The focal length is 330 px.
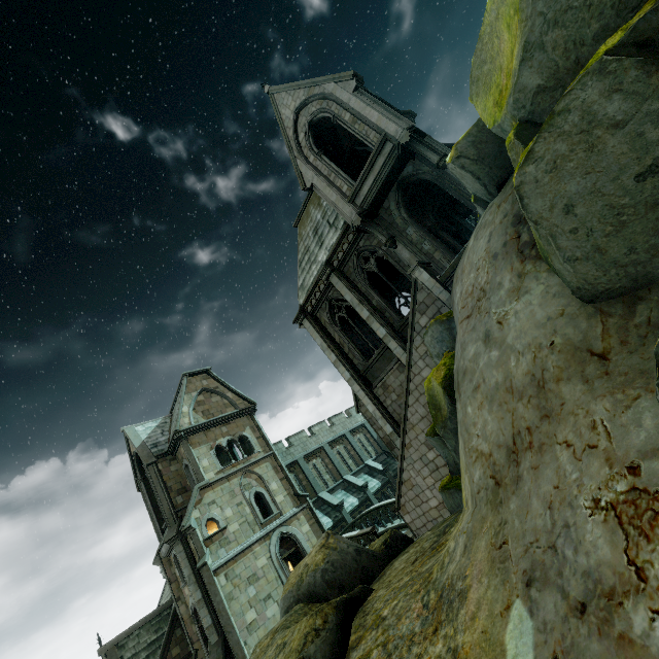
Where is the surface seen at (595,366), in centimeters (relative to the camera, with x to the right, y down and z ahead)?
(294, 40, 364)

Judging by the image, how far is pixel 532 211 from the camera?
13.7ft

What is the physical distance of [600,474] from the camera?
2926mm

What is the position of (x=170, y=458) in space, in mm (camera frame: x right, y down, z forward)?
(-11693, 9498, 24219)

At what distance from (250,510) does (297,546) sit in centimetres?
380

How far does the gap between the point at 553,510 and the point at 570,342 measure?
197 centimetres

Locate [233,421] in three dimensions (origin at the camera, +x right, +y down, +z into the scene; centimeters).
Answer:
(-760, 728, 2602)

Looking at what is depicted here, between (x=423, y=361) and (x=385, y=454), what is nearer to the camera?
(x=423, y=361)

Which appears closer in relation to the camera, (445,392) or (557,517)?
(557,517)

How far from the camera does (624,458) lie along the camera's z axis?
2.78 m

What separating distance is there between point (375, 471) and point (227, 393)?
15777 mm

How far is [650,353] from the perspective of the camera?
314 cm

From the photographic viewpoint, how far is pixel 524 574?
10.4ft

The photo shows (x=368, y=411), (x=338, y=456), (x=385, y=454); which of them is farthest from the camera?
(x=385, y=454)

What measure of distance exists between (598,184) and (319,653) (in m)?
7.68

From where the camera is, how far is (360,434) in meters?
34.7

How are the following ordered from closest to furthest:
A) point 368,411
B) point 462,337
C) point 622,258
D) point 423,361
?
point 622,258, point 462,337, point 423,361, point 368,411

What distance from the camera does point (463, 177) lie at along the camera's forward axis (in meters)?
8.52

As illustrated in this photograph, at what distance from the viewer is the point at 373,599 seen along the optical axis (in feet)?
21.0

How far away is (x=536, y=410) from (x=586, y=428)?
2.76 feet

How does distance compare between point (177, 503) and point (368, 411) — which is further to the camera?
point (177, 503)

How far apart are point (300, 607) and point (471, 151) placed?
1154 centimetres

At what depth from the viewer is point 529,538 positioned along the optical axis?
3.38 m
